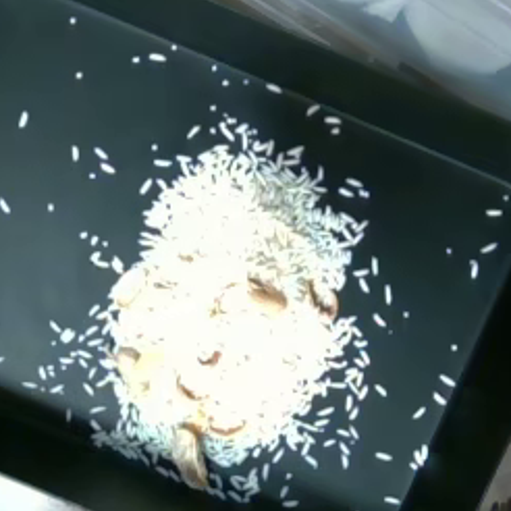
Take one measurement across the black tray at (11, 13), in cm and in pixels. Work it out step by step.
Real span ≈ 19.1 cm
Opposite edges: (81, 503), (273, 30)
Span in the image = sqrt((273 - 81)^2 + (503 - 30)^2) = 510 px
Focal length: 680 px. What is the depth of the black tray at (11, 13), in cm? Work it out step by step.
Distance from the camera = focal length * real span / span in the image = 680 * 19.1 / 510 = 25.5 cm
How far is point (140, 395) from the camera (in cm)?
28.0
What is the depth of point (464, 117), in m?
0.24
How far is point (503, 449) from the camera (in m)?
0.24
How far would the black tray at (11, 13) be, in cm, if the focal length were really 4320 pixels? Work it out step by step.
Distance from the camera = focal length * real span / span in the image = 4320 * 19.1 / 510 = 161.8 cm
